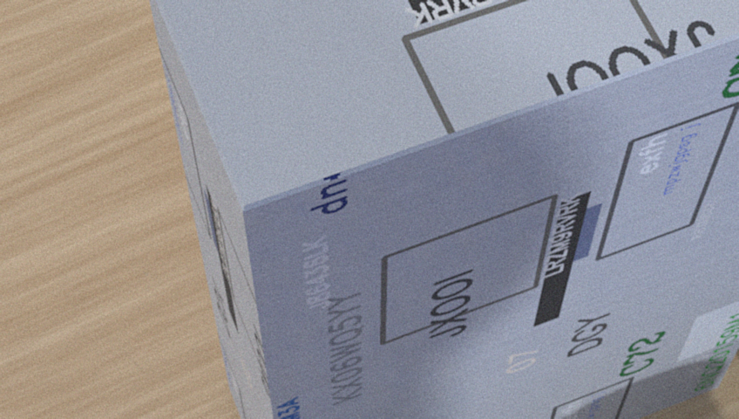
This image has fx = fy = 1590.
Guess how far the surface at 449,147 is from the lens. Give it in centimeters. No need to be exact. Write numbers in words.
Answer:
thirty-two centimetres
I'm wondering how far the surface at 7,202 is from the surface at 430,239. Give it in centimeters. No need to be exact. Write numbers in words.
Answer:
twenty-seven centimetres
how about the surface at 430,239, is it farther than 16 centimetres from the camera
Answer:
yep
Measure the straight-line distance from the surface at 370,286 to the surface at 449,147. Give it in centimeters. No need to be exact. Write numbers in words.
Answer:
five centimetres
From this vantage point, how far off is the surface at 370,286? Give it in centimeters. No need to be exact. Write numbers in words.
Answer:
thirty-seven centimetres
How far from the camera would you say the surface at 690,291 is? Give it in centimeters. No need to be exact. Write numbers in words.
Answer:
forty-five centimetres
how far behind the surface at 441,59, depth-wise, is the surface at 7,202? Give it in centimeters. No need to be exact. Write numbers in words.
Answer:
twenty-six centimetres
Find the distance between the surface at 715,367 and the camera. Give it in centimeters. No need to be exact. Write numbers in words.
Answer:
fifty-three centimetres
